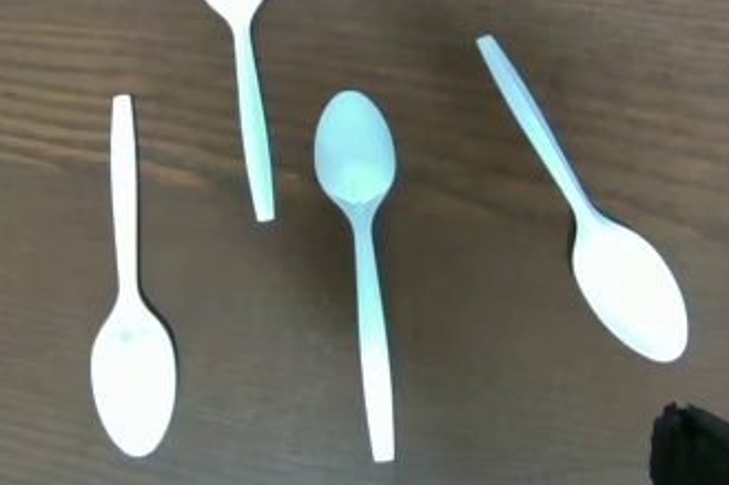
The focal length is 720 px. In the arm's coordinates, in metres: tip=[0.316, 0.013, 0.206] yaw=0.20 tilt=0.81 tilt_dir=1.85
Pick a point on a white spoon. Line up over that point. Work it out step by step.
White spoon: at (131, 359)
Going straight down, the gripper lands at: (344, 452)
Offset right in the picture ~ -0.093 m
Offset up in the picture ~ 0.038 m
Picture right, in the arm's axes = (cos(yaw), sin(yaw)) = (cos(0.20), sin(0.20)) = (0.980, 0.199)
Picture up, in the arm's axes = (-sin(yaw), cos(yaw)) = (-0.199, 0.980)
Move = offset right * picture right + offset up * picture up = -0.093 * (0.980, 0.199) + 0.038 * (-0.199, 0.980) = (-0.099, 0.019) m
Target = tip + move = (0.316, 0.013) + (-0.099, 0.019) = (0.217, 0.032) m
Distance to move = sqrt((-0.099)**2 + 0.019**2) = 0.101 m
Lined up before the move (within 0.02 m)? 0.101 >= 0.02, so no
